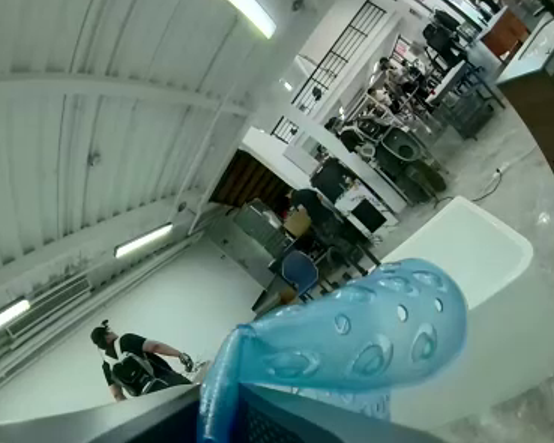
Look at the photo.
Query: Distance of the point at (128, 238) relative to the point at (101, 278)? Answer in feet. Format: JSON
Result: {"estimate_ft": 3.1}
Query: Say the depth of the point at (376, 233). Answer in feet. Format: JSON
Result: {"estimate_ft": 10.5}
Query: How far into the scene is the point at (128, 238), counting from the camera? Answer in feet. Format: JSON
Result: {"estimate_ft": 10.4}
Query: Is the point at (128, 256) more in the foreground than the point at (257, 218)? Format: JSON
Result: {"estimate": true}
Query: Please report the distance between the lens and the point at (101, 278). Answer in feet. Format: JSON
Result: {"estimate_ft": 10.1}
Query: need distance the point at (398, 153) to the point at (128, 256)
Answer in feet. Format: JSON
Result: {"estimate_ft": 14.3}
